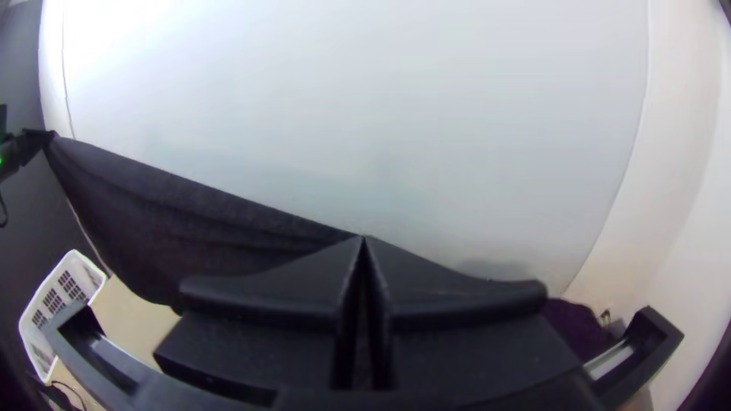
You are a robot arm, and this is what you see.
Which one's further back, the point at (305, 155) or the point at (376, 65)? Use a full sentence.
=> Checking the point at (305, 155) against the point at (376, 65), the farther from the camera turns out to be the point at (305, 155).
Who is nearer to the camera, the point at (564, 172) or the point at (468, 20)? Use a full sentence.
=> The point at (564, 172) and the point at (468, 20) differ in depth, and the closer of them is the point at (468, 20).
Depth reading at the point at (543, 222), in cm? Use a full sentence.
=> The point at (543, 222) is at a depth of 53.6 cm.
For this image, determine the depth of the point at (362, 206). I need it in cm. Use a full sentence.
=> The image puts the point at (362, 206) at a depth of 53.3 cm.
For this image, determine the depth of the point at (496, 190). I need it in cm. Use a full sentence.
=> In this image, the depth of the point at (496, 190) is roughly 50.0 cm.
